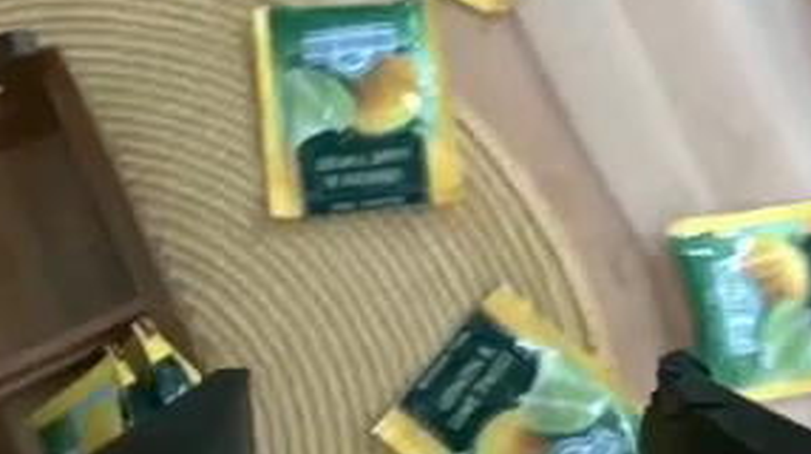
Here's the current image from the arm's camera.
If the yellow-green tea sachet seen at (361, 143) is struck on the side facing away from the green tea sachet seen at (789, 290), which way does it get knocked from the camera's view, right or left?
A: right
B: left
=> A
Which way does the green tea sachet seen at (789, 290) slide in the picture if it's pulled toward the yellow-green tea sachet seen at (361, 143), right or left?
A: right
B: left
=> B
